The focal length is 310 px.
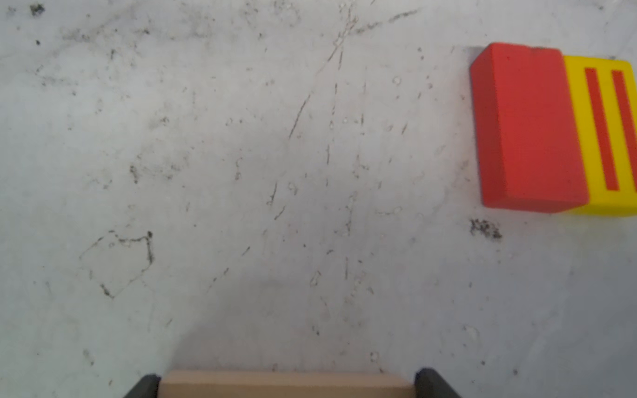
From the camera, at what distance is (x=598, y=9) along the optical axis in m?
0.166

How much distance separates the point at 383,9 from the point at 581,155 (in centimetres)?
9.6

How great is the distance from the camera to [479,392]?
0.113 m

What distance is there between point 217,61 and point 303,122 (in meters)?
0.043

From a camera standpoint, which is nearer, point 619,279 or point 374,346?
point 374,346

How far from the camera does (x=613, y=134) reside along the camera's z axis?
13.0 cm

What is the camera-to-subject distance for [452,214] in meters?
0.128

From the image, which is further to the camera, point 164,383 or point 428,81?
point 428,81

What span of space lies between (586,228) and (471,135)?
0.055 metres

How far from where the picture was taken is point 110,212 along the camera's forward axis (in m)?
0.108

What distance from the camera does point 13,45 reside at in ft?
0.387

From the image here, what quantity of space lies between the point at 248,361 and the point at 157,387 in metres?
0.029

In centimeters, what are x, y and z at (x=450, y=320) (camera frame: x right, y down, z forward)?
(4.6, 4.1, 11.8)

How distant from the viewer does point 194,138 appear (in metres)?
0.120

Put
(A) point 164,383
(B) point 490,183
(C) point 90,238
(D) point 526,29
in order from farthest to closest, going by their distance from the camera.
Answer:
(D) point 526,29
(B) point 490,183
(C) point 90,238
(A) point 164,383

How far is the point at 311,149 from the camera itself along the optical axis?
0.414ft

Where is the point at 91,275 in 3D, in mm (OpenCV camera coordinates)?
(-80, 25, 102)

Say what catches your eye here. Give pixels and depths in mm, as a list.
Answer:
- striped yellow block (612, 131): 130 mm
- red block (530, 127): 125 mm
